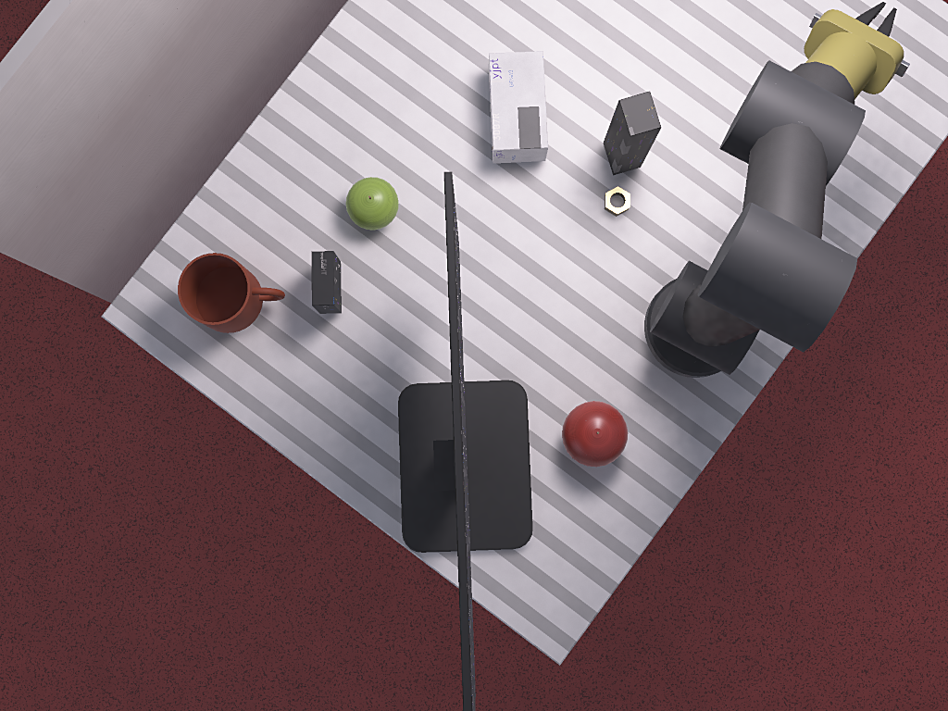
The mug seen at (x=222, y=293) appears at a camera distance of one hundred seventy centimetres.
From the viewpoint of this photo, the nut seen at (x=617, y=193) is one hundred seventy centimetres away.
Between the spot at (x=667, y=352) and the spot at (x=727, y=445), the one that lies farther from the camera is the spot at (x=727, y=445).
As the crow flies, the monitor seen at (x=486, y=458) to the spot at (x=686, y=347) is thirty centimetres.
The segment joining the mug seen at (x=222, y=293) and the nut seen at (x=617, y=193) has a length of fifty-four centimetres.
